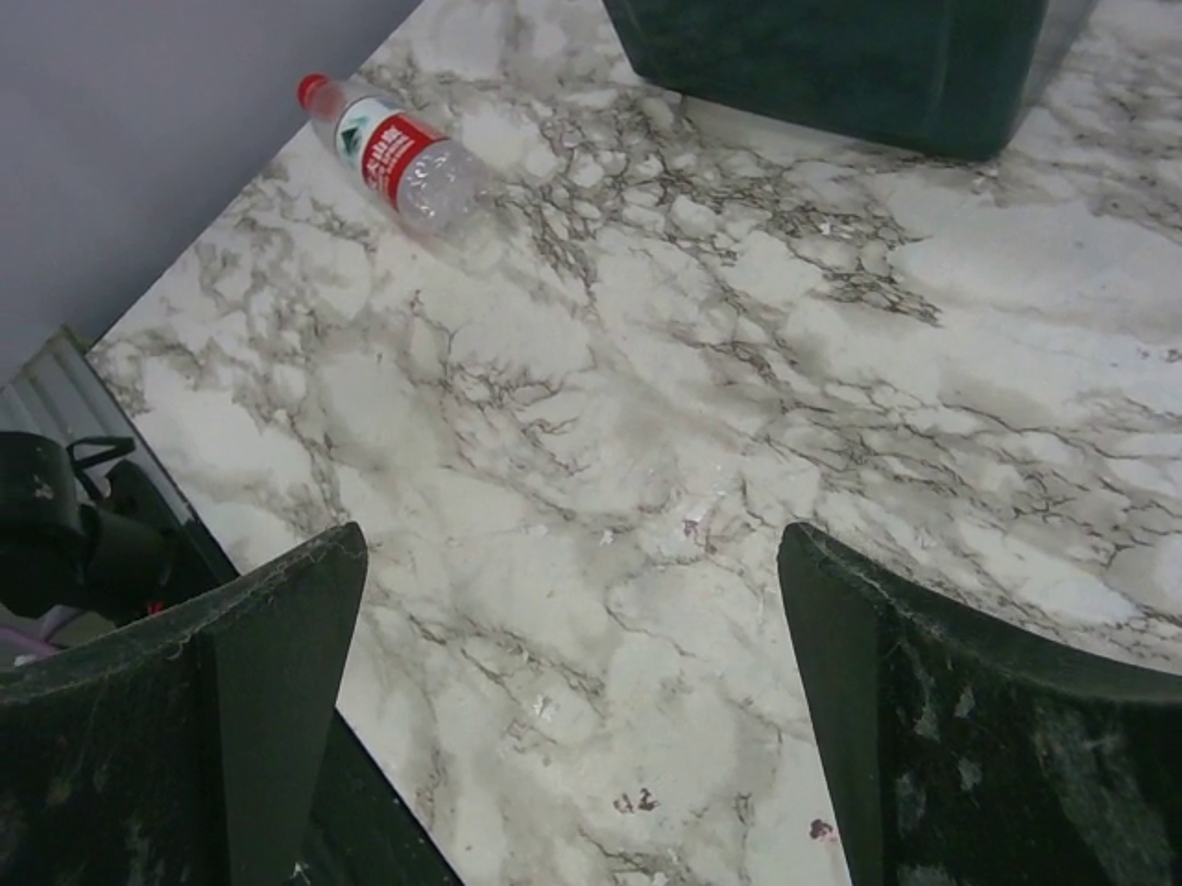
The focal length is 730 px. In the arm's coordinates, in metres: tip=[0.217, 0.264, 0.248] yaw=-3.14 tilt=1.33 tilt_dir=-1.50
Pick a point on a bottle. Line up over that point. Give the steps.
Bottle: pixel (425, 174)
Where the gripper would land: (735, 689)
Gap right in the image ~ -0.161 m
Gap up in the image ~ 0.322 m
Image right, in the arm's axes = (cos(yaw), sin(yaw)) = (cos(-3.14), sin(-3.14)) = (-1.000, -0.002)
Image up, in the arm's axes = (-sin(yaw), cos(yaw)) = (0.002, -1.000)
Move = gap right * image right + gap up * image up = -0.161 * (-1.000, -0.002) + 0.322 * (0.002, -1.000) = (0.162, -0.322) m
Goal = tip + move = (0.217, 0.264) + (0.162, -0.322) = (0.379, -0.058) m
Distance to move = sqrt(0.162**2 + (-0.322)**2) = 0.360 m
Lined up already (within 0.02 m)? 0.360 >= 0.02, so no
